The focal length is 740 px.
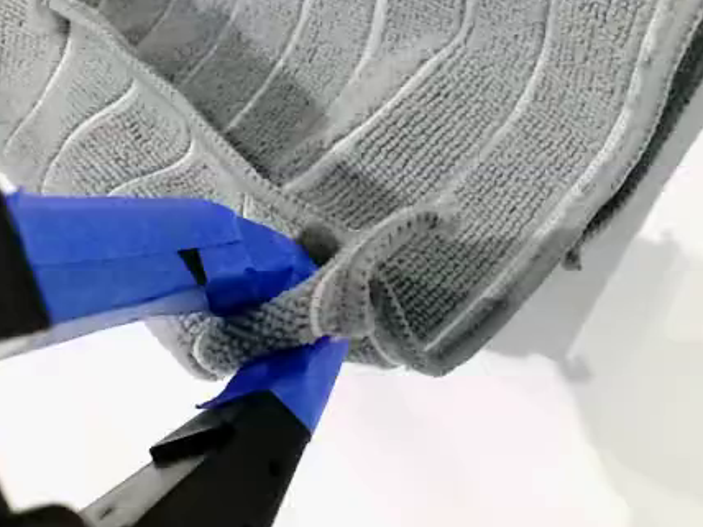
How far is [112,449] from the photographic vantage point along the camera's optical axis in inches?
13.97

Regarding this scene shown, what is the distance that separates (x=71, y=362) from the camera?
356 millimetres

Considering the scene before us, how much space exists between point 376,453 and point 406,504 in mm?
18

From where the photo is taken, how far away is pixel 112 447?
35.4 centimetres

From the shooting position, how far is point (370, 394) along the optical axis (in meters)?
0.243

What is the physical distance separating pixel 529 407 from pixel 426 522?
0.063m

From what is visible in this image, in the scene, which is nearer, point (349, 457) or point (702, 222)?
point (702, 222)

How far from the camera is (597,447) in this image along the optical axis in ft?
0.640

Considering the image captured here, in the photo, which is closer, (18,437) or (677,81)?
(677,81)

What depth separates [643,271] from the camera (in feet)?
0.567

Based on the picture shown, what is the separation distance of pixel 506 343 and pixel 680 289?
0.051 m

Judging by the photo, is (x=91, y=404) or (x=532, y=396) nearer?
(x=532, y=396)

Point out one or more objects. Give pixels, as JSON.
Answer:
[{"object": "doubled towel", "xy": [368, 22]}]

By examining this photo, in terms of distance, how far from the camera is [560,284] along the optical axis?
0.615 ft

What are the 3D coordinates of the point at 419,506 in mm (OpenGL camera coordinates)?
(22, -77, -242)

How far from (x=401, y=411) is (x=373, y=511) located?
0.043m

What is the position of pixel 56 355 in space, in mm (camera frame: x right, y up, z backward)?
(-137, -42, -363)

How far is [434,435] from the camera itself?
0.754 feet
